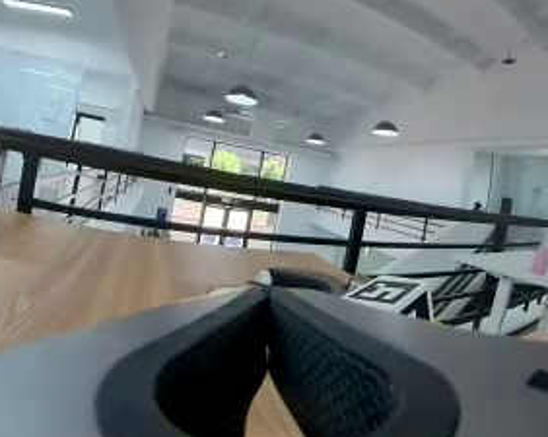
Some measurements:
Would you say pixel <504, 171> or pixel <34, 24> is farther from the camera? pixel <504, 171>
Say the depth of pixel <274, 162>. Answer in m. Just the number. 7.35
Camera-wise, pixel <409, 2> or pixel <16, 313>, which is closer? pixel <16, 313>
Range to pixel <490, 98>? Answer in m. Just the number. 4.57
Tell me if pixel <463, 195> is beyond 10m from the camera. no
